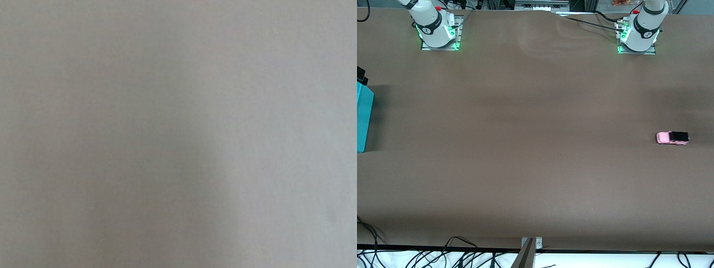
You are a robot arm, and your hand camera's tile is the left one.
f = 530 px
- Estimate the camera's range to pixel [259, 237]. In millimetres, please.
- 336 millimetres.
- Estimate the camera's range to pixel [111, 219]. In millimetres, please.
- 349 millimetres.
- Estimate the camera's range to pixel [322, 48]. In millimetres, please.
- 340 millimetres.
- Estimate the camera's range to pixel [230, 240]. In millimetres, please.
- 338 millimetres.
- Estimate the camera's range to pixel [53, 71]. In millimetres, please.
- 363 millimetres.
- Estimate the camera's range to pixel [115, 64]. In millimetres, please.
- 357 millimetres.
